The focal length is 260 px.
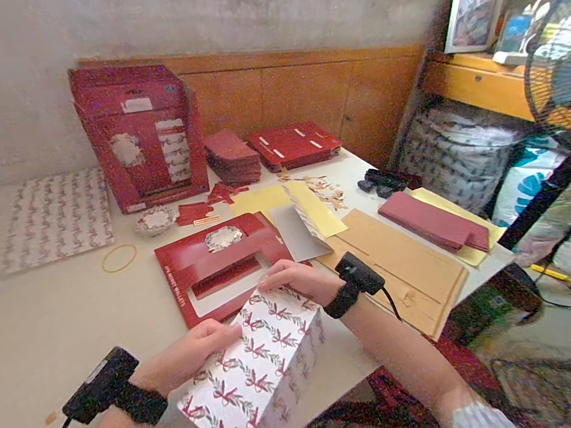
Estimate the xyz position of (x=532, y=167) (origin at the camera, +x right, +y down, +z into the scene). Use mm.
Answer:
(1077, -202, 1110)

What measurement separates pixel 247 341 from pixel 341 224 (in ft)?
1.160

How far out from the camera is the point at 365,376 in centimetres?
35.3

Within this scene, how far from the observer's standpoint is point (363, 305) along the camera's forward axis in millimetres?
370

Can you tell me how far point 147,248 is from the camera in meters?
0.506

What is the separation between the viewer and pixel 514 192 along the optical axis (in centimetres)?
116.2

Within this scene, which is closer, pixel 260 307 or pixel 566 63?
pixel 260 307

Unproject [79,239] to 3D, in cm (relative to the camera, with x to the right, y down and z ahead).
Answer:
(-40.6, 5.0, 50.3)

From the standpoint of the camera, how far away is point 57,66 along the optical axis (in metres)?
0.584

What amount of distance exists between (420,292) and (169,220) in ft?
1.664

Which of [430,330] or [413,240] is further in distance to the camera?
[413,240]

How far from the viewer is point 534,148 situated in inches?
44.70

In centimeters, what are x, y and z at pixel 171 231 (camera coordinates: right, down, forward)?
(-24.2, 3.8, 54.3)

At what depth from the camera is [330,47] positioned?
40.24 inches

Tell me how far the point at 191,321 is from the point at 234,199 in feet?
1.072

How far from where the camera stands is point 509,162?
1.186 meters

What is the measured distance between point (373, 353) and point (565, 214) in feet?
4.053

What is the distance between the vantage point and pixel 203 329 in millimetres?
312

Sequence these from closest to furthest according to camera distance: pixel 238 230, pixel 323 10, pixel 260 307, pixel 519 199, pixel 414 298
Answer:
pixel 260 307
pixel 414 298
pixel 238 230
pixel 323 10
pixel 519 199

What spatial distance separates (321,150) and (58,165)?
738 millimetres

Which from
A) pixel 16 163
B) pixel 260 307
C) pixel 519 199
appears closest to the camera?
pixel 260 307

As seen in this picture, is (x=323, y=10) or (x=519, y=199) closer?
(x=323, y=10)

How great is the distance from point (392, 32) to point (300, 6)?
48.6 centimetres
